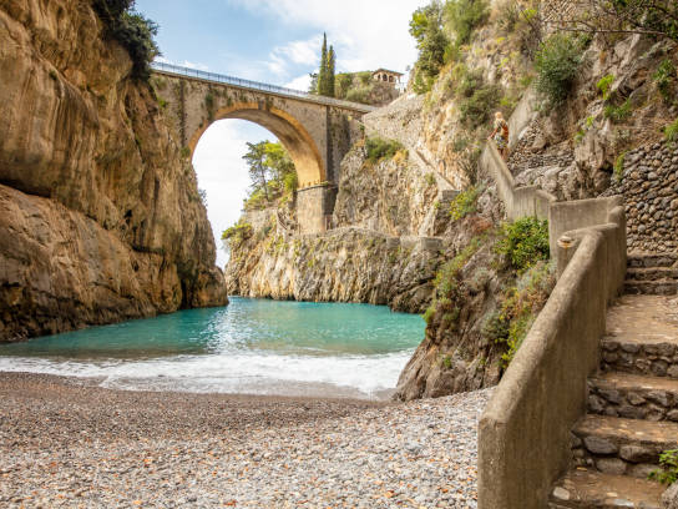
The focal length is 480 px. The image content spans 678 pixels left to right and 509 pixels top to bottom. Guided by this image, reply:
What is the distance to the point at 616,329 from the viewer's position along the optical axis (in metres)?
4.91

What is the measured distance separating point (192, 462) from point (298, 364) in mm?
8340

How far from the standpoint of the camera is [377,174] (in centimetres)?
4284

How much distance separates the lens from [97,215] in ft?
71.0

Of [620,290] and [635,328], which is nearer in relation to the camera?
[635,328]

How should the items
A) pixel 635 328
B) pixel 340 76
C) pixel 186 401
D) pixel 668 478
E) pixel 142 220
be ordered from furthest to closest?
1. pixel 340 76
2. pixel 142 220
3. pixel 186 401
4. pixel 635 328
5. pixel 668 478

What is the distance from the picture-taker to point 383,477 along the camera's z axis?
3996mm

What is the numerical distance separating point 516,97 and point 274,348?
1577 cm

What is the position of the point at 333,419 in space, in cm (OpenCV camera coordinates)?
(-7, 215, 629)

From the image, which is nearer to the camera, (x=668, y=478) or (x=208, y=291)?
(x=668, y=478)

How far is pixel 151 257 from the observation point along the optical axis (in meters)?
26.6

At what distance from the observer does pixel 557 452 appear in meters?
3.24

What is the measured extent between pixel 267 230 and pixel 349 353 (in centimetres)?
3932

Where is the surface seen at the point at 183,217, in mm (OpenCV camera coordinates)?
(-9541, -2266, 29968)

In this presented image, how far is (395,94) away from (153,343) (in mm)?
62058

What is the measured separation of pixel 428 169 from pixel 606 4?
23.6 meters

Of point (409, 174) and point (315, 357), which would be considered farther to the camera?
point (409, 174)

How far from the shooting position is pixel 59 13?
1822 centimetres

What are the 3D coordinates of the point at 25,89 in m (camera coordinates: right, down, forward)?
(-10.01, -5.28, 15.68)

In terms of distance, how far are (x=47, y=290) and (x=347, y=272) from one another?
2351cm

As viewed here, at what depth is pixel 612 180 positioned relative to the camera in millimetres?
9938

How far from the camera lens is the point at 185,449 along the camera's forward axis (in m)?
5.17

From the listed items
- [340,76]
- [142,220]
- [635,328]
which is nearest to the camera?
[635,328]
